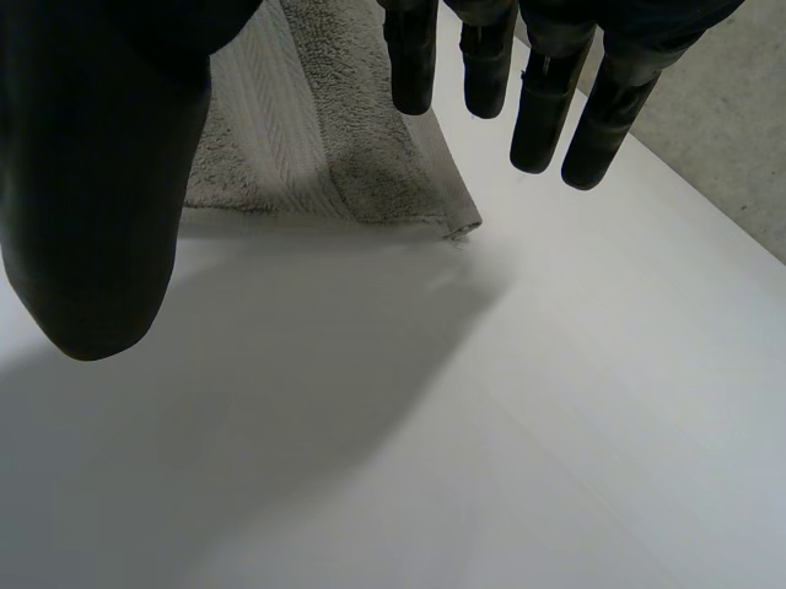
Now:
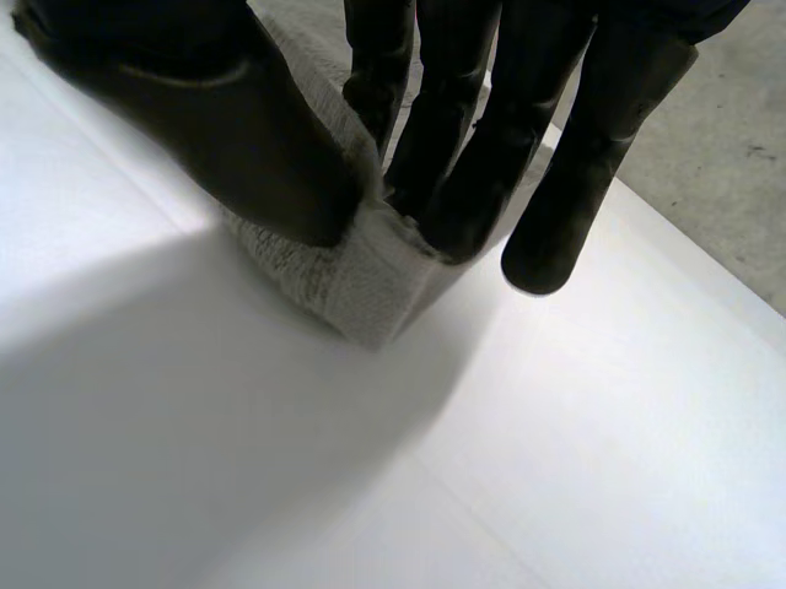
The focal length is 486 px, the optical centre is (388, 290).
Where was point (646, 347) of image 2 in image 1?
[725, 360]
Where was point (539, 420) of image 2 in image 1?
[642, 429]
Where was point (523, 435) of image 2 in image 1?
[631, 441]
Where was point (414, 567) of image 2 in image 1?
[563, 546]
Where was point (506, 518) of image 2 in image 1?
[624, 511]
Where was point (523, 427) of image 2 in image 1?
[630, 435]
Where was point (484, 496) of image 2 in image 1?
[606, 492]
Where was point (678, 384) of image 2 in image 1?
[755, 395]
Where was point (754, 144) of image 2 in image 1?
out of view
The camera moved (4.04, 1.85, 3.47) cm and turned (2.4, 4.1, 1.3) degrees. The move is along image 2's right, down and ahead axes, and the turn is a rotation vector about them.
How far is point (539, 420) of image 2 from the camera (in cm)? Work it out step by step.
Same point in image 1: (642, 429)
Lens distortion: small
Without the rotation = (642, 429) rotated by (-2.4, -4.1, -1.3) degrees = (605, 441)
Disparity in x = 605 - 539 = 66 px
Pixels from centre = 605 - 388 = 217 px
Depth = (focal length · move right - pixels from centre · move ahead) / disparity = (486 · 4.04 - 217 · 3.47) / 66 = (1963.44 - 752.99) / 66 = 1210.45 / 66 = 18.3 cm
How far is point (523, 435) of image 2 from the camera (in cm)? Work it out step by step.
Same point in image 1: (631, 441)
Lens distortion: small
Without the rotation = (631, 441) rotated by (-2.4, -4.1, -1.3) degrees = (595, 453)
Disparity in x = 595 - 523 = 72 px
Pixels from centre = 595 - 388 = 207 px
Depth = (focal length · move right - pixels from centre · move ahead) / disparity = (486 · 4.04 - 207 · 3.47) / 72 = (1963.44 - 718.29) / 72 = 1245.15 / 72 = 17.3 cm
